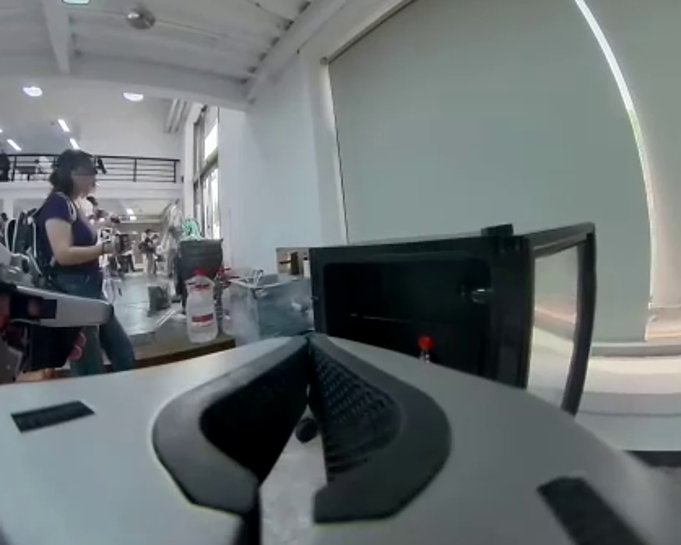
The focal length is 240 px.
**What is the distance between the camera and the spot at pixel (257, 196) in metres? Digits only.**
2.42

**Is the spot at pixel (228, 239) set back farther from the camera than the spot at pixel (285, 31)?**
yes

**What depth does the camera see the spot at pixel (244, 230) at in metres? Digits only.**
2.78

**How much distance separates the camera from the spot at pixel (247, 25) in metres? Digits only.**
1.35

**Compute the depth of the spot at pixel (270, 305) in camera coordinates. Report lengths in metres. Digits only.**
1.51

**camera to the spot at pixel (293, 74) distance pls
Report lengths in metres. Digits only.**
1.69

